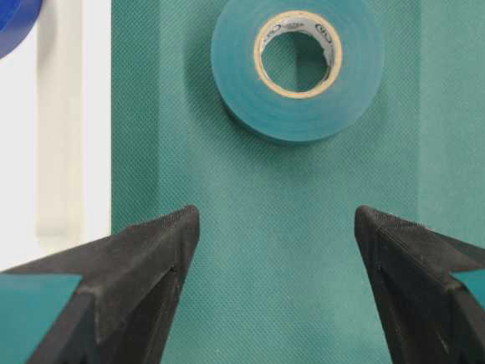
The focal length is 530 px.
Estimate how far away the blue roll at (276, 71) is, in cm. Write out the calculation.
True size ≈ 7.0 cm
Endpoints: (213, 71), (381, 71)
Apparent size = 381 - 213 = 168 px
Depth = focal length × true size / apparent size = 530 × 7.0 / 168 = 22.1 cm
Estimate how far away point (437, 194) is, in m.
0.238
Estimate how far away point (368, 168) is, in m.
0.237
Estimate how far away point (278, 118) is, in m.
0.219
